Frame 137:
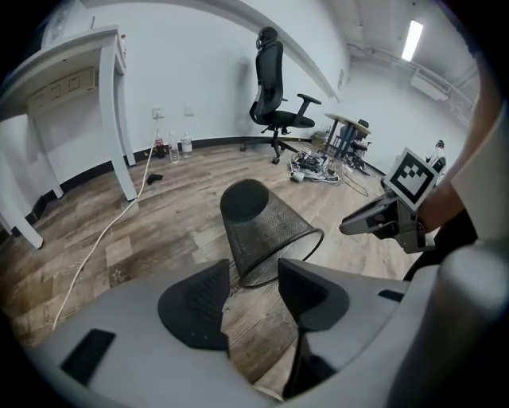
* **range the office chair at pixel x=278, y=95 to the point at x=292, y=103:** 45 inches.
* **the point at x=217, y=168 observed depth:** 32 inches.
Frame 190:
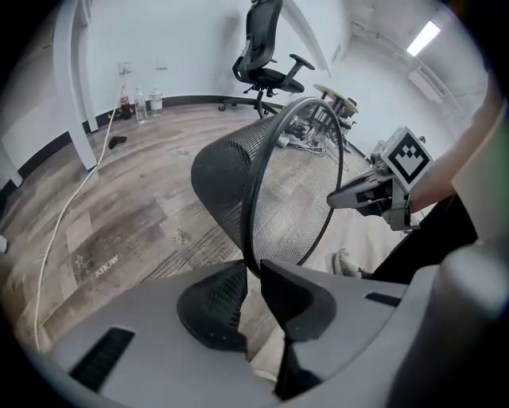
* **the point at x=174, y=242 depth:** 10 inches.
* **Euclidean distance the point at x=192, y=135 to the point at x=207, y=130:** 4 inches.
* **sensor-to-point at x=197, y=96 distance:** 33 inches.
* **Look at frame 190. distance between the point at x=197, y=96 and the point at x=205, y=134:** 28 inches.
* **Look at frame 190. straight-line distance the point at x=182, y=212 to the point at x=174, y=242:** 3 inches.
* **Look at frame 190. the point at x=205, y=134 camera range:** 23 inches.
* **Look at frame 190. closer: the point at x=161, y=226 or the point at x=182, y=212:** The point at x=161, y=226.
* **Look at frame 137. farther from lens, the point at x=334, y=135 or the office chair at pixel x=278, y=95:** The point at x=334, y=135.
